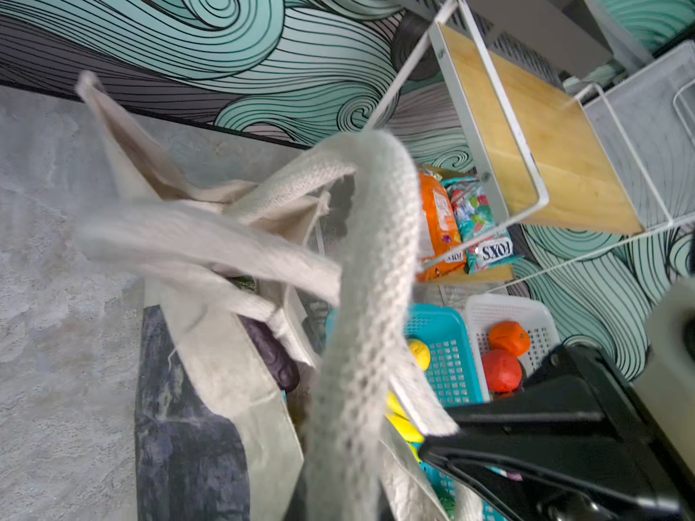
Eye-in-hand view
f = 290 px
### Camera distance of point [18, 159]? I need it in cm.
35.7 cm

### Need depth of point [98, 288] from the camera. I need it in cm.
35.2 cm

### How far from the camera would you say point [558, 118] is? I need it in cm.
37.0 cm

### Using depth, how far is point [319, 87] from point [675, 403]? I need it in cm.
56.5 cm

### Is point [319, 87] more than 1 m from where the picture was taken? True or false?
false

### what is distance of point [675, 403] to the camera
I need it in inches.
4.8 in

